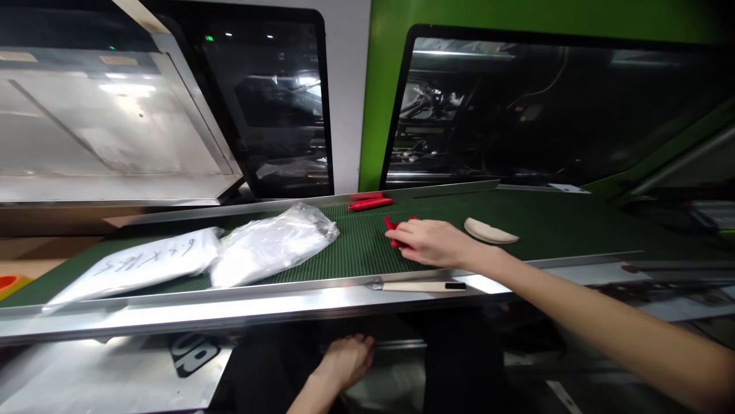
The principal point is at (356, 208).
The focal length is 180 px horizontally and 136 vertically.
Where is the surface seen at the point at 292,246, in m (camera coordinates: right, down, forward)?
(-0.138, 0.109, 0.395)

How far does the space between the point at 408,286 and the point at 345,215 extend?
264 mm

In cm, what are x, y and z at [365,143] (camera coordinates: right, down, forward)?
(2.6, -24.7, 52.3)

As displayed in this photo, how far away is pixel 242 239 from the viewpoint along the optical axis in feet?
1.32

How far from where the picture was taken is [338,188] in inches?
23.83

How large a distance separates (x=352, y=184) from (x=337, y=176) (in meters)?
0.06

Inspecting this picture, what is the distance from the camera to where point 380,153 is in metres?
0.55

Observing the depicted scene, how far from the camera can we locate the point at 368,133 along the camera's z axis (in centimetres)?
50.2

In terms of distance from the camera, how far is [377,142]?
0.52 m

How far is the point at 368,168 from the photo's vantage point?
1.921 feet

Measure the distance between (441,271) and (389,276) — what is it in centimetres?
9.2

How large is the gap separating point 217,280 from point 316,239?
199 mm

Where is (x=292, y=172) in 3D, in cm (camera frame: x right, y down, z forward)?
(-27.0, -19.9, 77.6)

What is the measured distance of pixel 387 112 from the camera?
1.534 feet

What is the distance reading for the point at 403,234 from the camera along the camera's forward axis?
11.30 inches

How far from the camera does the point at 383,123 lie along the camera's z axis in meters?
0.49
